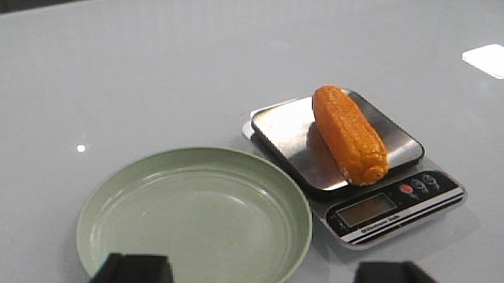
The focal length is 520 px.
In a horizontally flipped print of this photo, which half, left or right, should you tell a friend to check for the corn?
left
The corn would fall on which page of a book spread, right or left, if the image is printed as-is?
right
